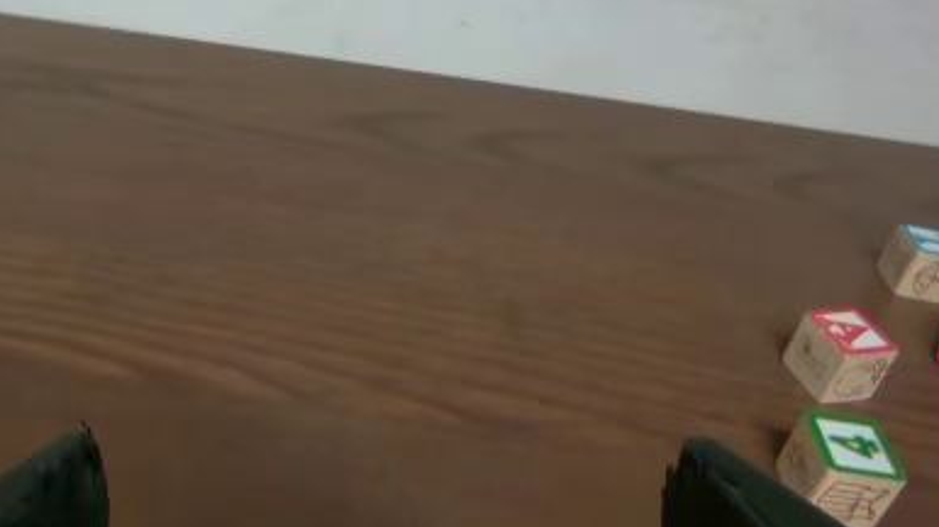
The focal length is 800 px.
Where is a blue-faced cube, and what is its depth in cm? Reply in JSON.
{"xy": [928, 259], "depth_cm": 41.9}
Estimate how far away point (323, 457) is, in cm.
30.0
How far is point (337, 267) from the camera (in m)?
0.400
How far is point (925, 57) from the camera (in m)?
0.573
